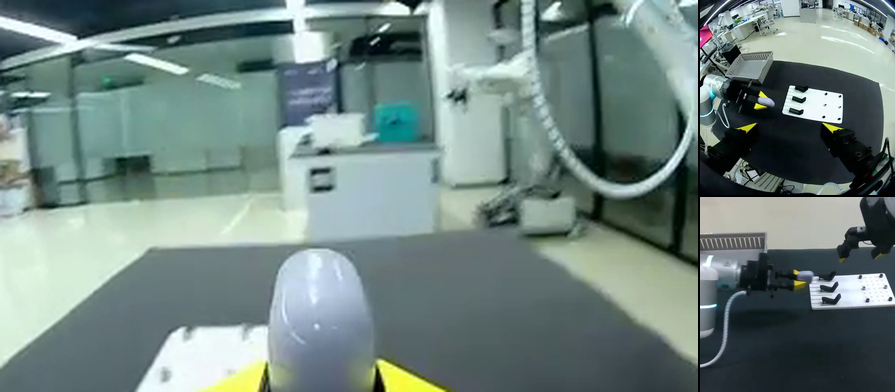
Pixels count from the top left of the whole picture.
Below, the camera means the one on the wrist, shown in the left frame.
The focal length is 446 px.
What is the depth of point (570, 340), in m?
0.38
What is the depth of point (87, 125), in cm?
531.5
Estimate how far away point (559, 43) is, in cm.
364.2
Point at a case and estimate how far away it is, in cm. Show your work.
Position in the image: (323, 346)
Opposite edges: (268, 360), (376, 360)
Apparent size = 376 - 268 = 108 px
Real size ≈ 2.6 cm
Distance = focal length · real size / apparent size = 446 · 2.6 / 108 = 10.7 cm
